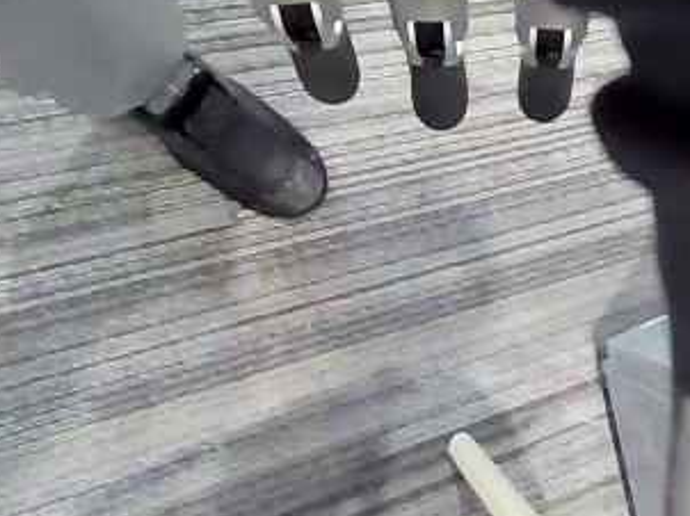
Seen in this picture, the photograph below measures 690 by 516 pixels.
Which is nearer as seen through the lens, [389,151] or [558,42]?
[558,42]

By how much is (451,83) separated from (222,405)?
1.413 ft

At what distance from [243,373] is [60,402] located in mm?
120

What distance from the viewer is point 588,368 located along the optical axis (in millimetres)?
599

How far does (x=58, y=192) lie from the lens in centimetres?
53.7

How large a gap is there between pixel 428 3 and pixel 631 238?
49.9 cm

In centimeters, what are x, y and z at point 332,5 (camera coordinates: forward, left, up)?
(16.1, 0.2, 5.7)

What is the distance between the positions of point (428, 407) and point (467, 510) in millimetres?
101

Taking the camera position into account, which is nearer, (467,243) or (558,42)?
(558,42)

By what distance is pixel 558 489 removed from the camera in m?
0.606

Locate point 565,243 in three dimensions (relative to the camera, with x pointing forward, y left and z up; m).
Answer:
(0.581, -0.192, 0.012)

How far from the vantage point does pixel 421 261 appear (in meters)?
0.567

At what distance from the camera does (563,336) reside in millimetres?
592

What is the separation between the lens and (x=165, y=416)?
1.834 feet

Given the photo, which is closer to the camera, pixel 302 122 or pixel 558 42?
pixel 558 42

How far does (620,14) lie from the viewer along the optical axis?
54 mm

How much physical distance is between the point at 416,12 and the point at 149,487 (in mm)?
489

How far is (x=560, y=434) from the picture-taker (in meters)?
0.601

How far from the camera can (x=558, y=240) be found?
1.905ft

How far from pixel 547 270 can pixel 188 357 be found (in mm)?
293

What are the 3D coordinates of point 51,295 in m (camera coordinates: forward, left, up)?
(0.543, 0.196, -0.026)
